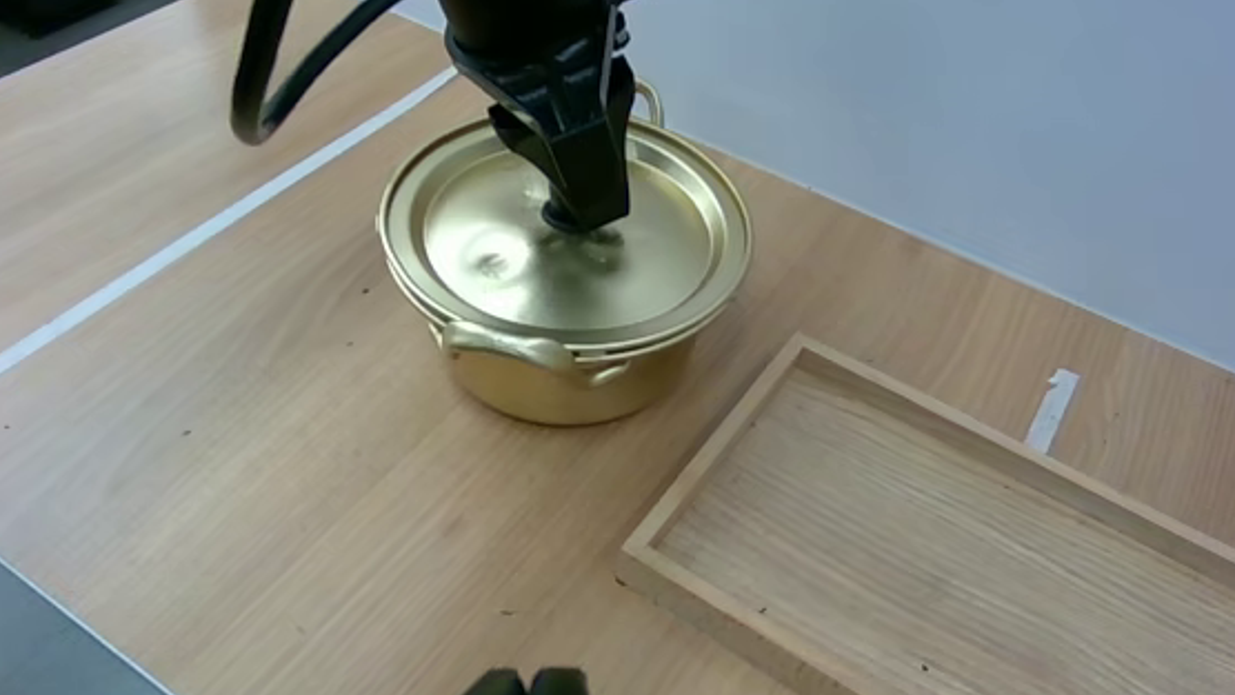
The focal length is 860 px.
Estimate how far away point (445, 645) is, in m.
0.347
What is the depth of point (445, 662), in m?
0.343
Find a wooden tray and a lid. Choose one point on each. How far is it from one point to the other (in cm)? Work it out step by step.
Wooden tray: pixel (1080, 660), depth ≈ 35.3 cm
Lid: pixel (631, 287), depth ≈ 37.6 cm
Offset in the image plane ≈ 24.4 cm
Depth offset = 37.6 − 35.3 = 2.3 cm
Distance = √(offset in the image plane² + depth offset²) = √(24.4² + 2.3²) = 24.5 cm
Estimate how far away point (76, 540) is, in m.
0.363
